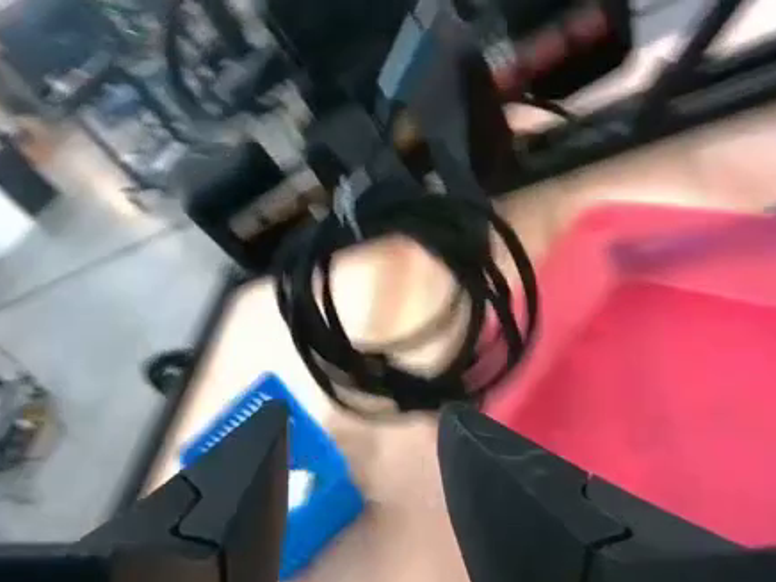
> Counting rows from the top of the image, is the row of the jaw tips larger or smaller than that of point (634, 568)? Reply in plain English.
The row number is smaller for the jaw tips.
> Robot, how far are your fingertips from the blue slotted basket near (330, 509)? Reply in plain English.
approx 31.1 cm
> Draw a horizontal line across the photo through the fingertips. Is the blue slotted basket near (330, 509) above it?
No.
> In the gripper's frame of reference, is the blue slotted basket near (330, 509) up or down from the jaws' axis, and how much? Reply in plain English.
You'd move 20.2 cm down.
